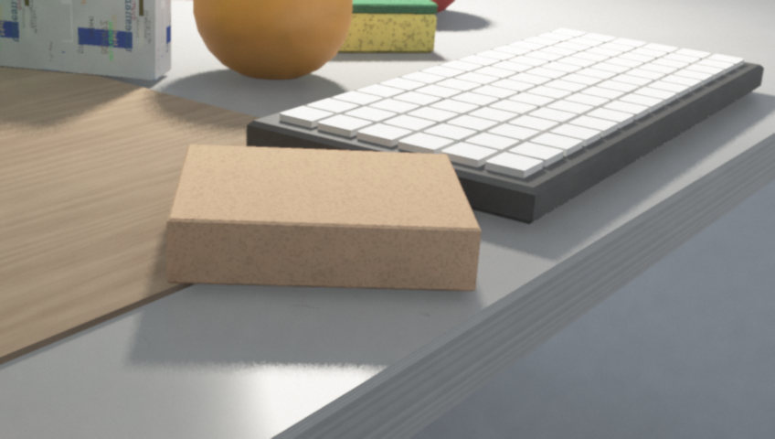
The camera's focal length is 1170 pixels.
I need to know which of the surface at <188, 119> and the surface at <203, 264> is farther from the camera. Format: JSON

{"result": "surface at <188, 119>"}

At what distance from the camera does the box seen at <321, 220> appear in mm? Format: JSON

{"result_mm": 351}

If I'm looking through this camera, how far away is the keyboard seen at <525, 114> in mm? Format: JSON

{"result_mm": 511}

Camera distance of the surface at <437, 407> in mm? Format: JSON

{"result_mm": 341}

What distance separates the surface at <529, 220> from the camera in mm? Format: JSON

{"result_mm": 420}

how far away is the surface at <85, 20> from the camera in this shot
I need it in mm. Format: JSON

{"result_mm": 582}

